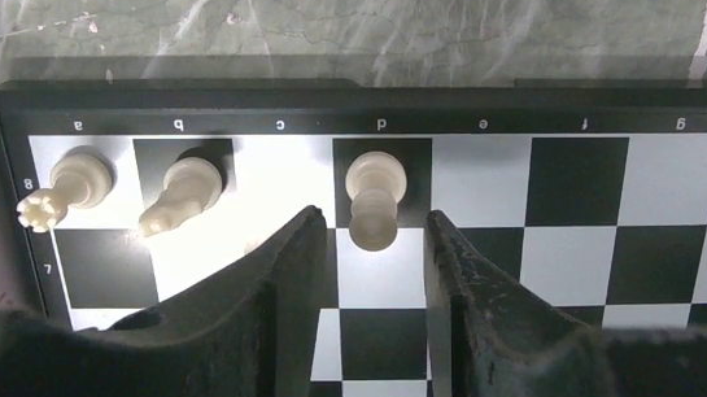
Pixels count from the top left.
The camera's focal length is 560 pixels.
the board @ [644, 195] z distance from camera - 18.5 cm
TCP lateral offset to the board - 8.8 cm right
